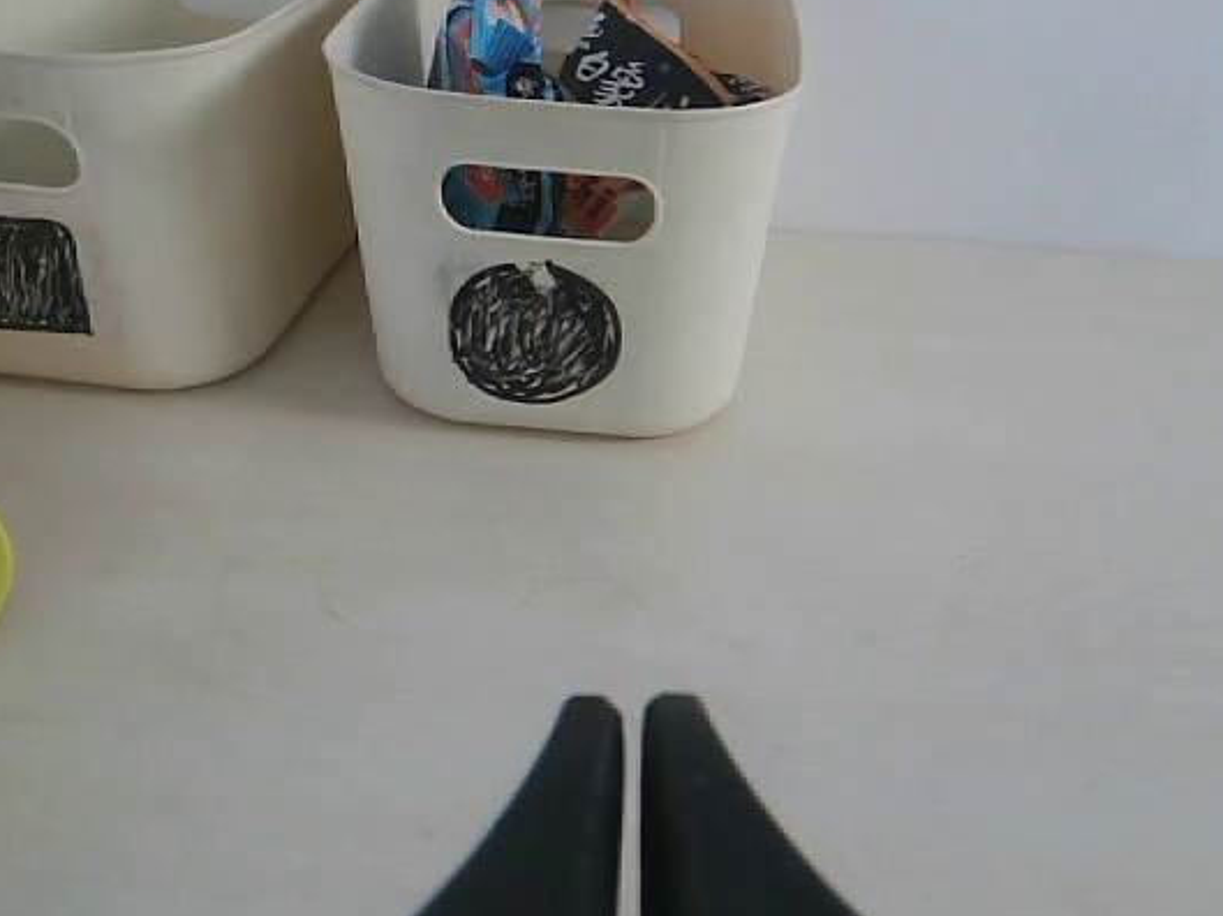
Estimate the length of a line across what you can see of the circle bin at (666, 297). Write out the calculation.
Real size ≈ 15.5 cm
Edges: (357, 200), (773, 200)
Apparent size = 773 - 357 = 416 px
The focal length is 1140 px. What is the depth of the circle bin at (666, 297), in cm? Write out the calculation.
Depth = focal length · real size / apparent size = 1140 · 15.5 / 416 = 42.5 cm
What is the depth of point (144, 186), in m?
0.421
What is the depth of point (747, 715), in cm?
35.7
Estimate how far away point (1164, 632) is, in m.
0.400
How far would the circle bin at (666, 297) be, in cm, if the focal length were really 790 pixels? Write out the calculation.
Depth = focal length · real size / apparent size = 790 · 15.5 / 416 = 29.4 cm
